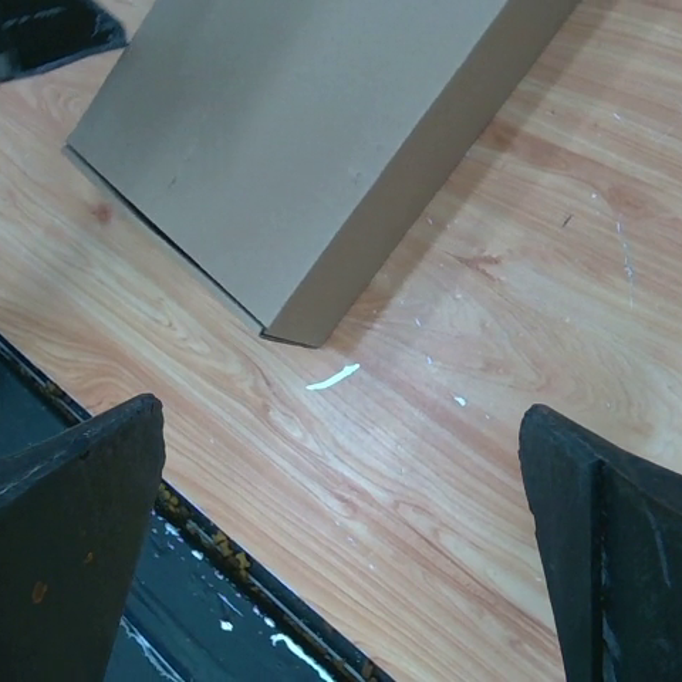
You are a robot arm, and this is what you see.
[request] Advance the TCP 10 inches along its approach direction: would it remain short of the cardboard located at column 289, row 114?
a. Yes
b. No
[reply] b. No
[request] Is the gripper to the left of the cardboard located at column 289, row 114 in the image?
a. No
b. Yes
[reply] a. No
